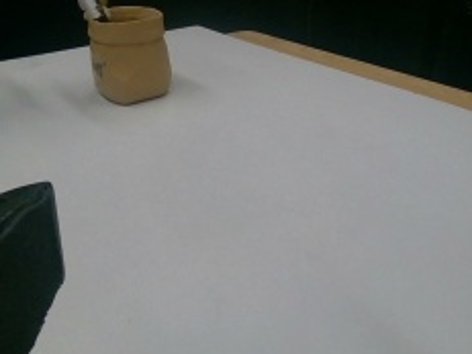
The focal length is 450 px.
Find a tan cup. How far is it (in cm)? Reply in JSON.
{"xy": [127, 37], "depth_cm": 39.7}
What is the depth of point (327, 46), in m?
1.633
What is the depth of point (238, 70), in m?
0.513
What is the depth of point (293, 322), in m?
0.200
